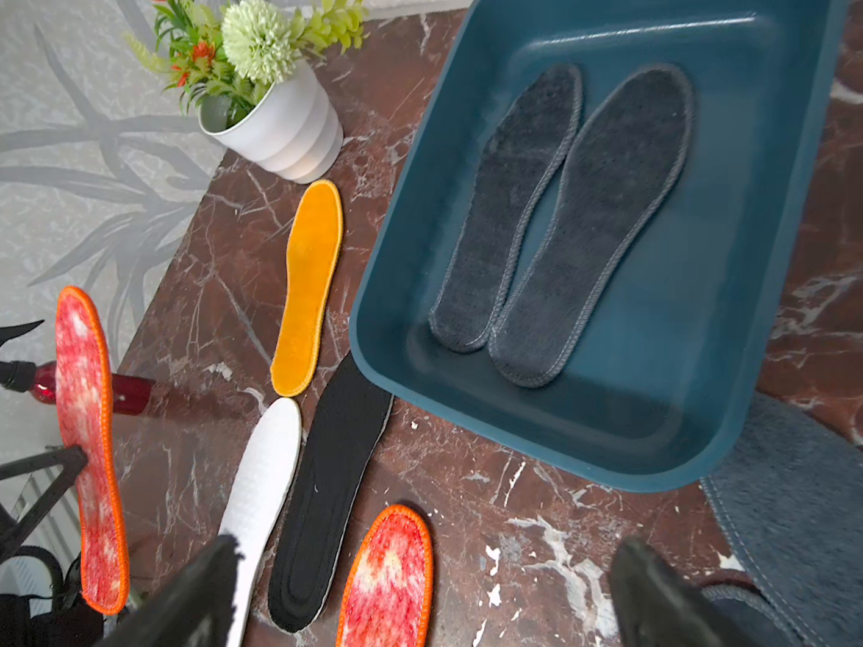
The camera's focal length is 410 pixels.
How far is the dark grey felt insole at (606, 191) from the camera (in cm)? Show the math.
Real size: about 25.3 cm
Edges: (498, 369), (680, 70)
Size in pixels = sqrt((680 - 498)^2 + (369 - 70)^2) = 350 px
Depth = focal length * real size / size in pixels = 410 * 25.3 / 350 = 29.6 cm
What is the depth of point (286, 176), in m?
0.49
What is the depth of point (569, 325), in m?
0.30
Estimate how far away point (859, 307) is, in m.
0.24
